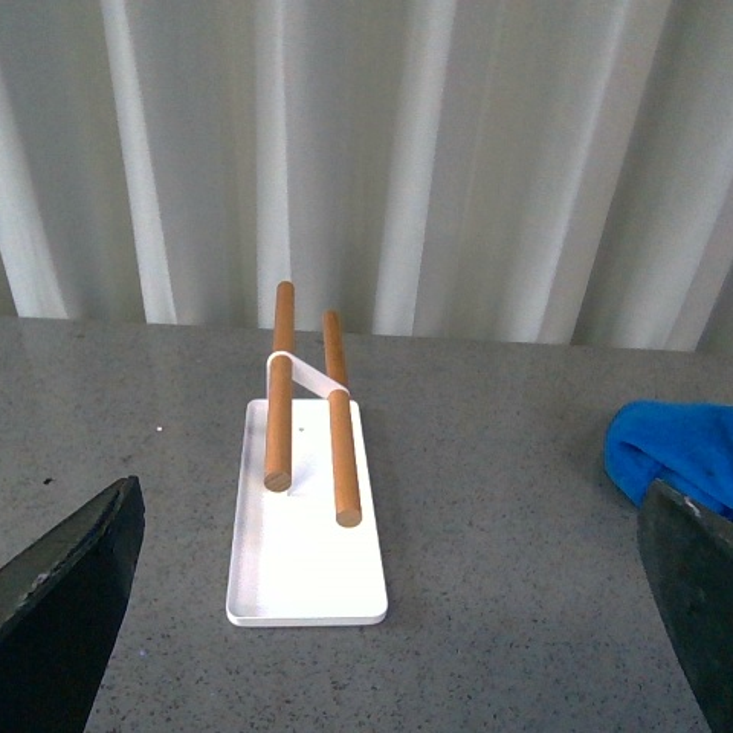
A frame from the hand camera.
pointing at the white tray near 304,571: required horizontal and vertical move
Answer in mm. left 26 / down 259
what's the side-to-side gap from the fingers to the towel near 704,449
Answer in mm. right 271
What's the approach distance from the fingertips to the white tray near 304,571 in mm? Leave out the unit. 220
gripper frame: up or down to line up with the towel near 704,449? down
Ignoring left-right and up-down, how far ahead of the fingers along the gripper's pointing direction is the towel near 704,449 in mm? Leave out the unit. 285
